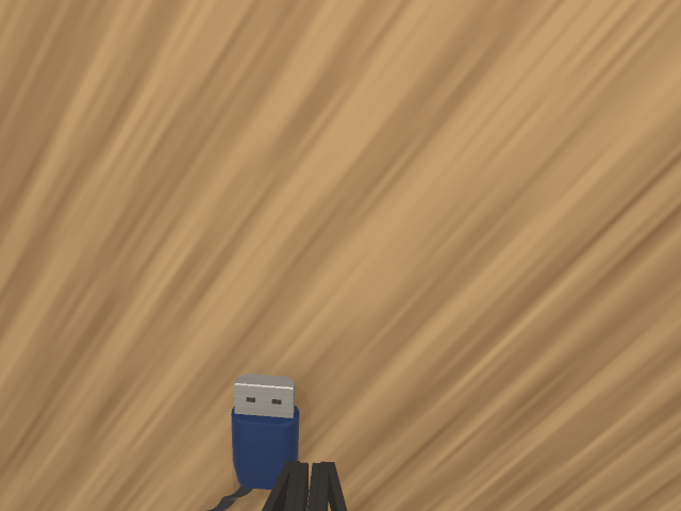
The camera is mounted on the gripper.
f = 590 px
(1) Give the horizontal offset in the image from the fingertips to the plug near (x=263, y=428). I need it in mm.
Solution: left: 12 millimeters
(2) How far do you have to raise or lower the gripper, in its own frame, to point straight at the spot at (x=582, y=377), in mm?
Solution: up: 18 millimeters
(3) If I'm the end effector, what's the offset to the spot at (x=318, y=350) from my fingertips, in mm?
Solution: right: 1 millimeter, then up: 24 millimeters, then forward: 16 millimeters
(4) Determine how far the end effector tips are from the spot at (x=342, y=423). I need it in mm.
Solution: 18 millimeters
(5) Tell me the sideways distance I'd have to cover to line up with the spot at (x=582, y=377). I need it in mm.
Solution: right: 64 millimeters
